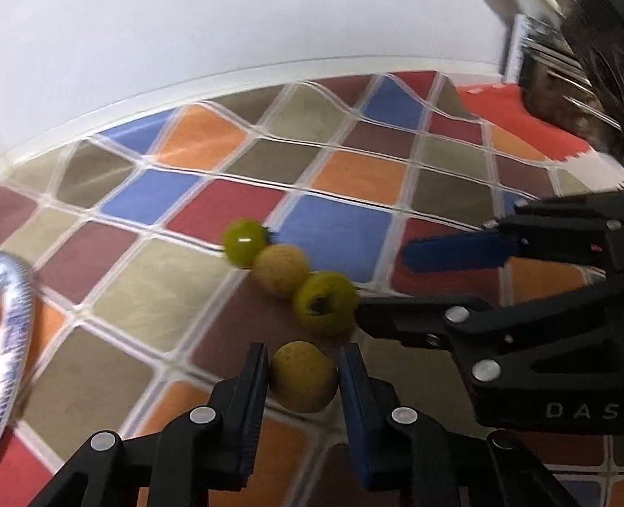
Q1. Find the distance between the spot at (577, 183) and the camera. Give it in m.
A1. 0.268

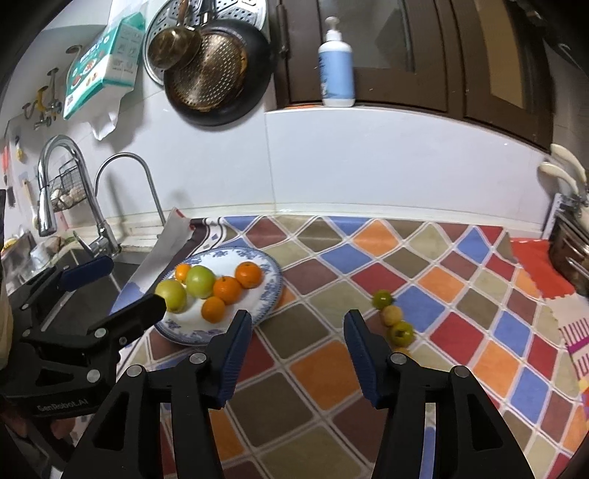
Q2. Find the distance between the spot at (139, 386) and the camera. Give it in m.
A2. 0.054

